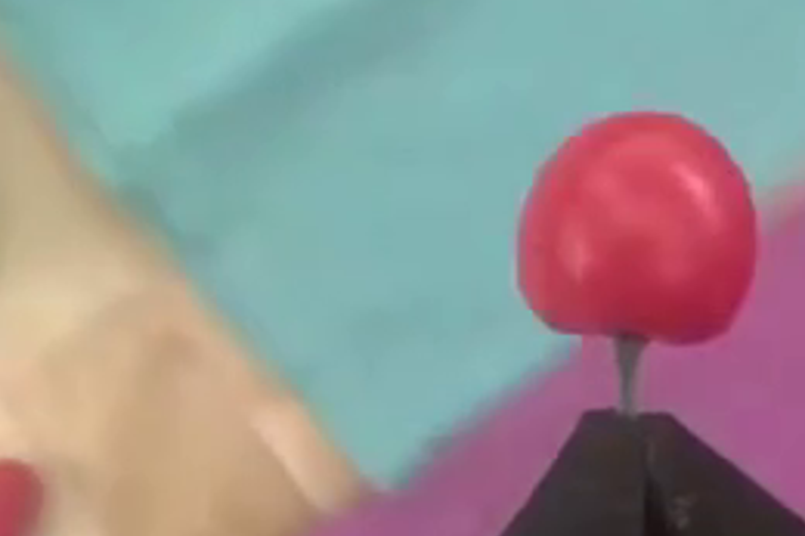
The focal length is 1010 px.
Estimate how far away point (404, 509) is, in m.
0.262
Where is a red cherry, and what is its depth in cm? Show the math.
Pixel: (639, 224)
Edges: (524, 214), (758, 236)
Apparent span = √((758 - 524)² + (236 - 214)²) = 235 px
Physical span ≈ 2.4 cm
Depth = focal length · physical span / apparent span = 1010 · 2.4 / 235 = 10.3 cm
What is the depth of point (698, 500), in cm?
8.5
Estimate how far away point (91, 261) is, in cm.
26.9
